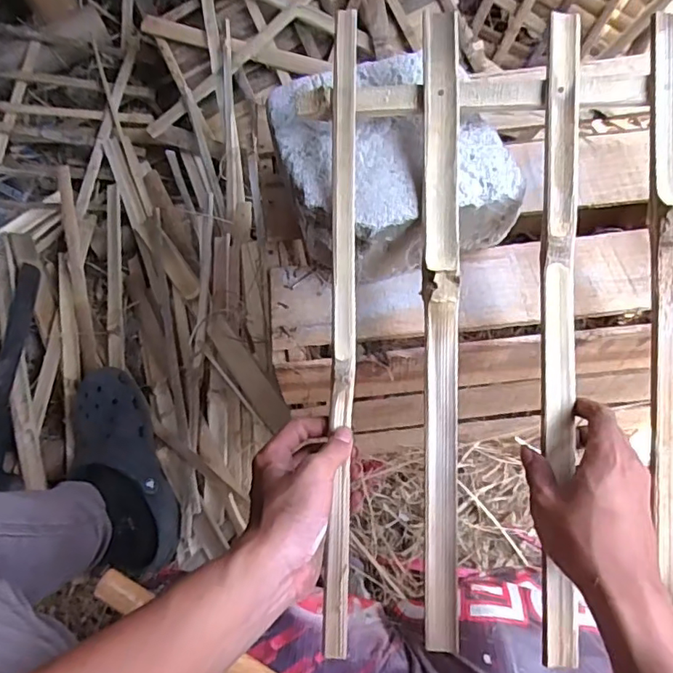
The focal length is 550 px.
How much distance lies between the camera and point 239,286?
85.2cm

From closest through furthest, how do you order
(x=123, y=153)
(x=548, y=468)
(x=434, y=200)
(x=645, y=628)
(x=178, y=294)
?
(x=645, y=628)
(x=548, y=468)
(x=434, y=200)
(x=178, y=294)
(x=123, y=153)

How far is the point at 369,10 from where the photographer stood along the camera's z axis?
3.096 ft

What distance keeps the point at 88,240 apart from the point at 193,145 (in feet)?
0.822

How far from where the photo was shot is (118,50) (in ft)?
3.917

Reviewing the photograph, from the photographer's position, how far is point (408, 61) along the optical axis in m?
0.528

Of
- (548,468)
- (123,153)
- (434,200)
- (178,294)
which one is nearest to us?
(548,468)

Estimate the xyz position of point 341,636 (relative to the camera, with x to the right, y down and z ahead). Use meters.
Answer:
(0.004, 0.224, 0.408)

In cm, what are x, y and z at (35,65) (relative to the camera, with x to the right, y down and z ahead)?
(-62.2, -56.1, 113.5)

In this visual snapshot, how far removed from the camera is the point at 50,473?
30.30 inches

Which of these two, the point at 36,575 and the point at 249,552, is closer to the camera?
the point at 249,552

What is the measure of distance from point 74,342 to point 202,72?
21.75 inches

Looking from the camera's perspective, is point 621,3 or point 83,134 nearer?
point 621,3

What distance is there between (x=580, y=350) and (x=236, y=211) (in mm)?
588

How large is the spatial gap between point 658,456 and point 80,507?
1.806ft

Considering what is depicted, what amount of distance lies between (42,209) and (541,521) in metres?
1.018

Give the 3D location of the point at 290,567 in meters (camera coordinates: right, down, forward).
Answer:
(-0.029, 0.144, 0.339)

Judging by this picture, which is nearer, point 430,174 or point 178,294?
point 430,174

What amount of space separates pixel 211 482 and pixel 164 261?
372 millimetres

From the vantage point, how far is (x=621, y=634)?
30.9 centimetres

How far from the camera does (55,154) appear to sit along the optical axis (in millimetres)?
1124

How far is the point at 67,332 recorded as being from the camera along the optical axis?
0.871m

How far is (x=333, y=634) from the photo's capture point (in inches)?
15.99
